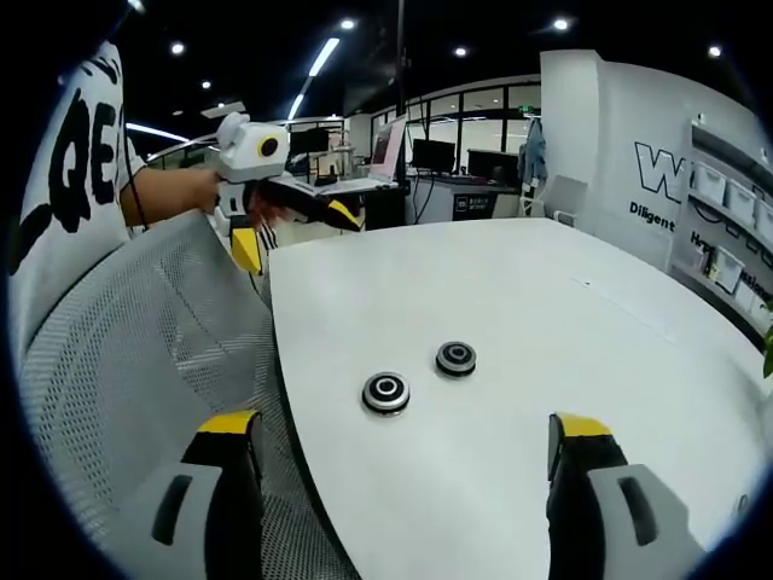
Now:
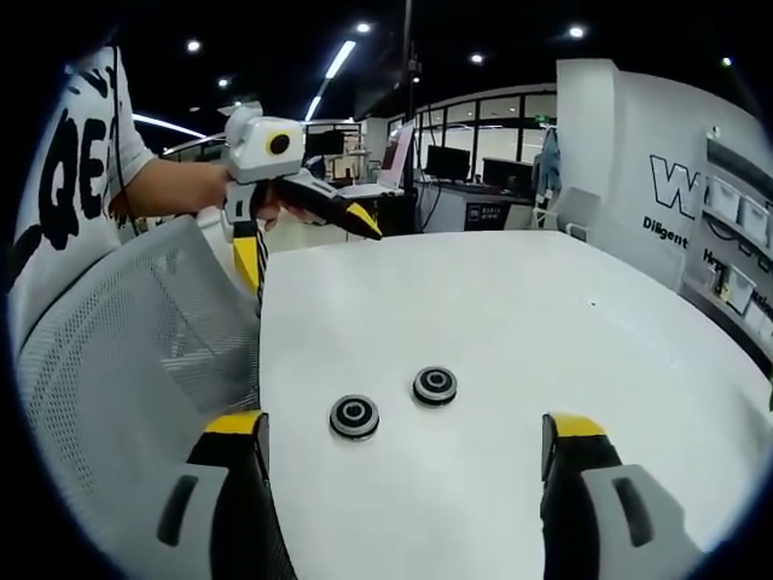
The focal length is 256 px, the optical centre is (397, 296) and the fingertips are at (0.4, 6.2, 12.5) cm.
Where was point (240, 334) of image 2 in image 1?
[250, 332]
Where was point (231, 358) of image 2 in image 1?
[244, 352]
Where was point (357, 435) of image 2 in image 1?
[390, 409]
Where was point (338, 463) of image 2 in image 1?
[373, 440]
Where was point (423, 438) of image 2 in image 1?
[448, 410]
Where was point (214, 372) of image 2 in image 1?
[229, 368]
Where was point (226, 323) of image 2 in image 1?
[237, 318]
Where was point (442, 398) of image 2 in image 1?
[464, 369]
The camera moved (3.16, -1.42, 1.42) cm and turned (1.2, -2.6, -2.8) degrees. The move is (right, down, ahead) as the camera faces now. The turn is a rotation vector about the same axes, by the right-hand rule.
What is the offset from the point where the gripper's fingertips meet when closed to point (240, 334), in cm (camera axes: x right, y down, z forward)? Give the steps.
Same point in image 1: (250, 332)
Lens distortion: too large to triangulate
Estimated depth: about 28.7 cm
Right of the camera: about -20.5 cm
Down from the camera: about 4.9 cm
From the fingertips = (right, down, depth) - fingertips = (-20.5, 4.9, 28.7) - (0.4, 6.2, 12.5) = (-20.9, -1.3, 16.2) cm
Is that point where the fingertips would close? no
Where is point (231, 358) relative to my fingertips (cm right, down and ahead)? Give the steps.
Same point in image 1: (244, 352)
Lens distortion: too large to triangulate
Estimated depth: about 24.7 cm
Right of the camera: about -19.5 cm
Down from the camera: about 7.2 cm
From the fingertips = (right, down, depth) - fingertips = (-19.5, 7.2, 24.7) - (0.4, 6.2, 12.5) = (-19.9, 1.0, 12.2) cm
Is that point where the fingertips would close? no
